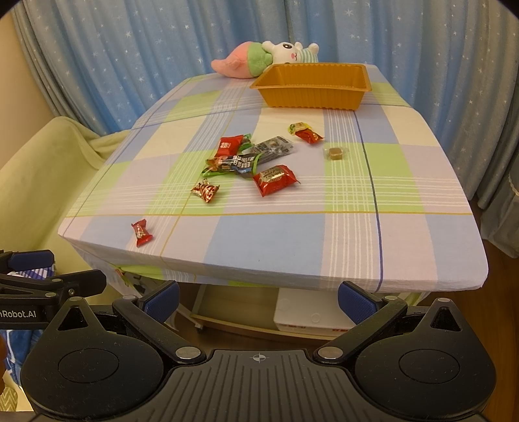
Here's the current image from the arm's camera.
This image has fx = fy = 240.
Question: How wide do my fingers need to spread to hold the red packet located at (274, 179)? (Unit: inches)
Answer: Roughly 1.4 inches

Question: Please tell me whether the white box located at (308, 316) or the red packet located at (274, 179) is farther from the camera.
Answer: The white box

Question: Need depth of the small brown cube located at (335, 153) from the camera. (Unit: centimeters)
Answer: Roughly 38.6 centimeters

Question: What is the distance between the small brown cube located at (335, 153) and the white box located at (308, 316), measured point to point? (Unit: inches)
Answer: Roughly 19.7 inches

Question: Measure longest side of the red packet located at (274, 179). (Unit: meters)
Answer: Roughly 0.058 meters

